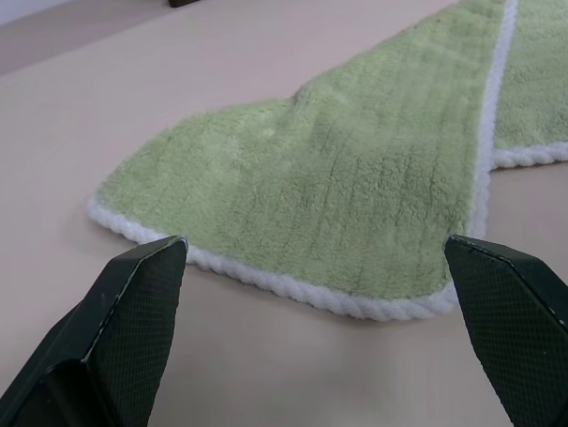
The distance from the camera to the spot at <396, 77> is 26 centimetres.
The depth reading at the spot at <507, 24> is 28 centimetres.
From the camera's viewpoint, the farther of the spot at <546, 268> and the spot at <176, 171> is the spot at <176, 171>.
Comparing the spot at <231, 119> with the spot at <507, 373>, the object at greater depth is the spot at <231, 119>.
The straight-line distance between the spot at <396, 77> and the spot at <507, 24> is 11 centimetres.
